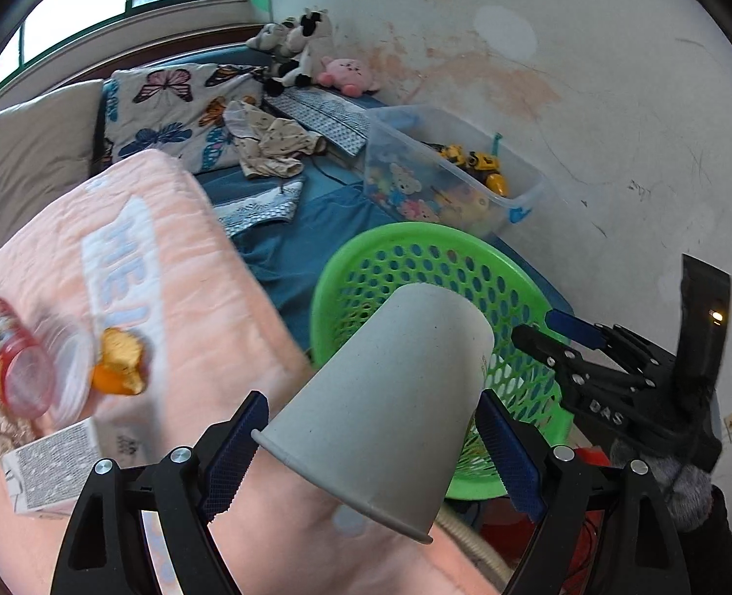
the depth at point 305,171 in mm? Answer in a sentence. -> The camera sees point 305,171 at a depth of 855 millimetres.
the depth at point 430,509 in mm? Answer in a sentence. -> The camera sees point 430,509 at a depth of 69 millimetres.
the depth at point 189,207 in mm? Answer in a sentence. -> The camera sees point 189,207 at a depth of 276 millimetres.
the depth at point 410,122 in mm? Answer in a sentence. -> The camera sees point 410,122 at a depth of 774 millimetres.
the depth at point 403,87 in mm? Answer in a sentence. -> The camera sees point 403,87 at a depth of 824 millimetres.
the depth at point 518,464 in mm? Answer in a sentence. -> The camera sees point 518,464 at a depth of 71 millimetres.
